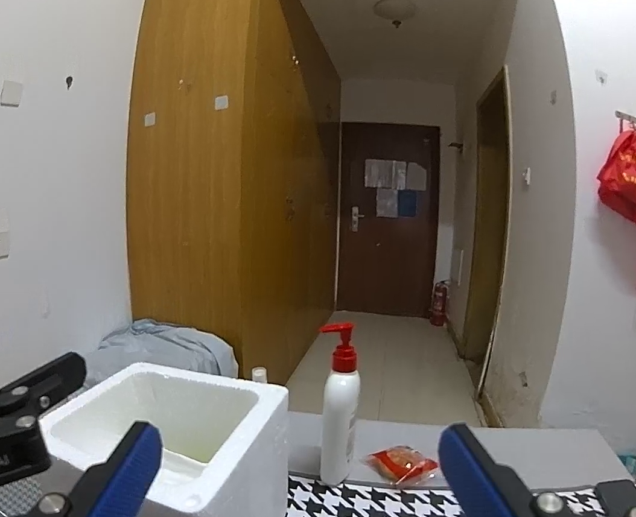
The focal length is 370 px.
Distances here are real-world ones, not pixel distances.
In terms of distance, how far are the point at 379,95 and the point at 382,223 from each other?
140.4 cm

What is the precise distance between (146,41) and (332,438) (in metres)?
1.857

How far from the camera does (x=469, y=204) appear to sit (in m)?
2.853

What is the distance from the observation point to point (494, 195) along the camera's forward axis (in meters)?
2.472

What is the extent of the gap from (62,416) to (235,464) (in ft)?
0.529

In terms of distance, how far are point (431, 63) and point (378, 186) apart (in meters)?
1.413

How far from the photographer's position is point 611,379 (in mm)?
1076

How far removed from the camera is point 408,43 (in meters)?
2.662

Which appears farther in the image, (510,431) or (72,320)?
(72,320)

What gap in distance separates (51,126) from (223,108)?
27.16 inches

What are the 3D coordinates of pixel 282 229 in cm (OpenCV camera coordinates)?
(-19.2, -15.8, 199.7)

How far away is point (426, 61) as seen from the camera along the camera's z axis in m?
3.003

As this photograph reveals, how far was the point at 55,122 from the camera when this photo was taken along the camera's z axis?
107.0 centimetres

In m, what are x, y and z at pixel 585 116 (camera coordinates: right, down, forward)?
(0.968, -0.570, 1.025)

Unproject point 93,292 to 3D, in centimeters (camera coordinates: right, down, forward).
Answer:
(-93.5, 11.1, 134.4)

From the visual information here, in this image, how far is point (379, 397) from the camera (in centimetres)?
206.6

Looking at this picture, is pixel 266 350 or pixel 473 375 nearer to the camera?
pixel 266 350

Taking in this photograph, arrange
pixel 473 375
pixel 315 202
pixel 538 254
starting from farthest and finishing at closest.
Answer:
pixel 315 202
pixel 473 375
pixel 538 254

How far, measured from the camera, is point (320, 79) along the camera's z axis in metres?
2.734

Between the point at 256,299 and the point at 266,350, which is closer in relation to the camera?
the point at 256,299

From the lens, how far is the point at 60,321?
3.773 feet

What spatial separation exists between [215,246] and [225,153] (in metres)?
0.383

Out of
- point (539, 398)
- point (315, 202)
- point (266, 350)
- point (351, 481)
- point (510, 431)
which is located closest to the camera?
point (351, 481)
